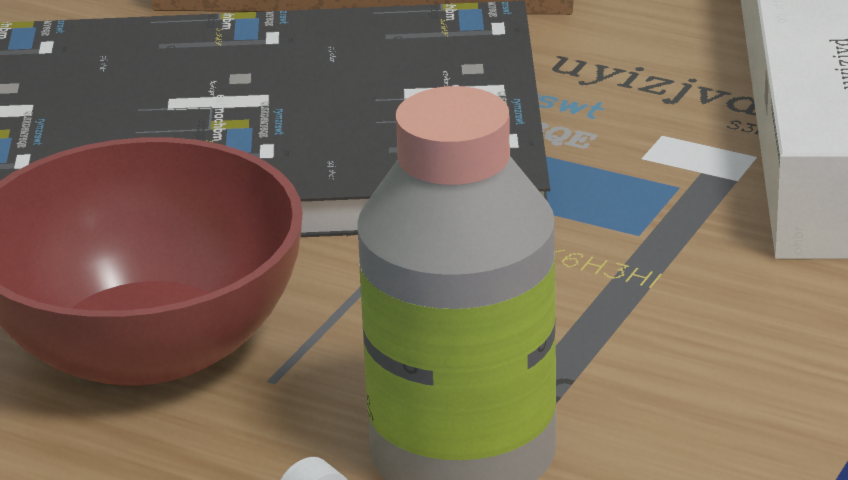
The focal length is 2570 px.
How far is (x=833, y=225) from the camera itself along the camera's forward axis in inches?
31.74

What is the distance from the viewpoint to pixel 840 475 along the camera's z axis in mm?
1885

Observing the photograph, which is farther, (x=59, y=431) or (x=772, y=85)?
(x=772, y=85)

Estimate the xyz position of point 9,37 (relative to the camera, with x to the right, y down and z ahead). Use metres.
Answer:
(-0.150, -0.073, 0.931)

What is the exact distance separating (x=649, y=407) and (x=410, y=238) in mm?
112

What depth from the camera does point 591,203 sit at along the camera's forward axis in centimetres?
84.7

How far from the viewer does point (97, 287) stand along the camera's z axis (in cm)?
80.3

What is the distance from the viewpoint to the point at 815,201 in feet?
2.631

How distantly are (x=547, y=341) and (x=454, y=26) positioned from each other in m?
0.247

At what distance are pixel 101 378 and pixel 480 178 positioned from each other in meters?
0.144

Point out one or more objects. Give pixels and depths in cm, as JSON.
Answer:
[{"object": "bowl", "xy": [143, 256], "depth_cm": 81.0}]

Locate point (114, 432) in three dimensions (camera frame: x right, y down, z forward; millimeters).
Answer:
(-90, 56, 748)

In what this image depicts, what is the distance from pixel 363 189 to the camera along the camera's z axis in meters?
0.831

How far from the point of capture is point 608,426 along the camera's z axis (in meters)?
0.742

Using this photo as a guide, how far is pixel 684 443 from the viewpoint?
28.90 inches

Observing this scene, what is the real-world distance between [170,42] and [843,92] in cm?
24.7

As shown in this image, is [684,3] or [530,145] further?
[684,3]

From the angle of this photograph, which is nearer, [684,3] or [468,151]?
[468,151]
